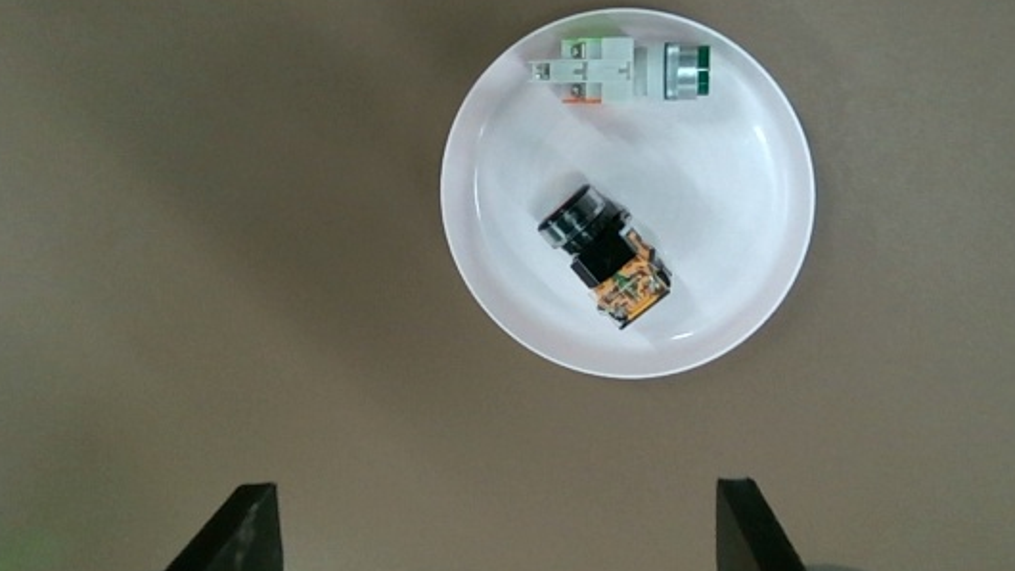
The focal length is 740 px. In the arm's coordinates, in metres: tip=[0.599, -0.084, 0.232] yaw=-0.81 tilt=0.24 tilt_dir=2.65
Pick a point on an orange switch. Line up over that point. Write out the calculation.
Orange switch: at (608, 259)
Spot straight below the gripper: (617, 265)
Gap right in the image ≈ -0.005 m
Gap up in the image ≈ 0.003 m
Image right, in the arm's axes = (cos(yaw), sin(yaw)) = (cos(-0.81), sin(-0.81)) = (0.689, -0.724)
Image up, in the arm's axes = (-sin(yaw), cos(yaw)) = (0.724, 0.689)
Move = gap right × image right + gap up × image up = -0.005 × (0.689, -0.724) + 0.003 × (0.724, 0.689) = (-0.001, 0.006) m
New position = tip + move = (0.599, -0.084) + (-0.001, 0.006) = (0.598, -0.078) m
Distance to move = √((-0.001)² + 0.006²) = 0.006 m
Already lined up (within 0.02 m)? 0.006 < 0.02, so yes
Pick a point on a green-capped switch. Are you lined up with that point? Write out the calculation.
Green-capped switch: at (619, 68)
Spot straight below the gripper: (617, 265)
Gap right in the image ≈ 0.002 m
Gap up in the image ≈ 0.095 m
Image right, in the arm's axes = (cos(yaw), sin(yaw)) = (cos(-0.81), sin(-0.81)) = (0.689, -0.724)
Image up, in the arm's axes = (-sin(yaw), cos(yaw)) = (0.724, 0.689)
Move = gap right × image right + gap up × image up = 0.002 × (0.689, -0.724) + 0.095 × (0.724, 0.689) = (0.070, 0.064) m
New position = tip + move = (0.599, -0.084) + (0.070, 0.064) = (0.669, -0.020) m
Distance to move = √(0.070² + 0.064²) = 0.095 m
Lined up (within 0.02 m)? 0.095 ≥ 0.02, so no
